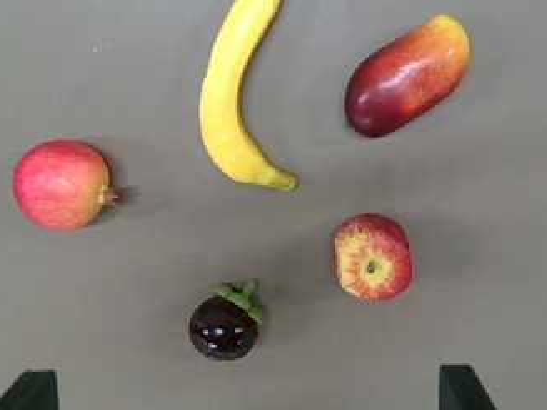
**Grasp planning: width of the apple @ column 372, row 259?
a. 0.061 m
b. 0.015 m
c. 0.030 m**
a

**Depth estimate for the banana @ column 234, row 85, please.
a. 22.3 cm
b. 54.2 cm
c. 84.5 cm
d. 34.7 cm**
b

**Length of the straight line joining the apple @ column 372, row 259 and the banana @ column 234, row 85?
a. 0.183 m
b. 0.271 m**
a

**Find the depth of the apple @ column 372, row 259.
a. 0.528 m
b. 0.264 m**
a

